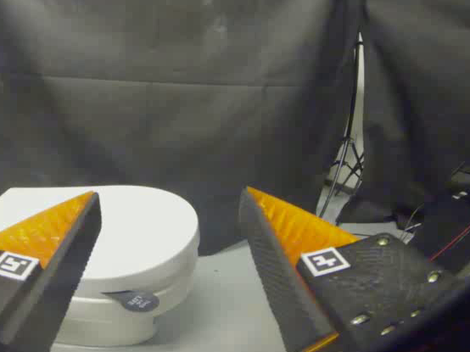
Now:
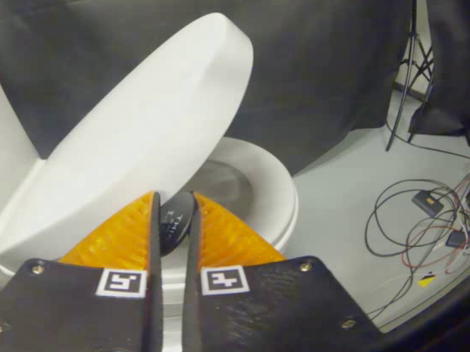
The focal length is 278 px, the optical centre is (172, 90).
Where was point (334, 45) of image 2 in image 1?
[263, 145]
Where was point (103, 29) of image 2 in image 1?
[66, 105]
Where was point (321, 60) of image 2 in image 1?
[248, 158]
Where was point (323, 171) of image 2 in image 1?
[244, 255]
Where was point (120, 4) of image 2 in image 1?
[85, 87]
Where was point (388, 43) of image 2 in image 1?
[317, 145]
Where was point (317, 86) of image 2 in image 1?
[243, 180]
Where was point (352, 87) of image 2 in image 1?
[277, 183]
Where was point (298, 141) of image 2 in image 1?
[221, 227]
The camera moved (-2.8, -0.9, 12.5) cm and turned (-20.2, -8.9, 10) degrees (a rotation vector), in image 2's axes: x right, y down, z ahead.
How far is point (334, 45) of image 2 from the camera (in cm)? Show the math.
Match in image 1: (263, 145)
Lens distortion: too large to triangulate
Estimated depth ≈ 68.1 cm
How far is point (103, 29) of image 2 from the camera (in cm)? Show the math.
Match in image 1: (66, 105)
Lens distortion: too large to triangulate
Estimated depth ≈ 71.6 cm
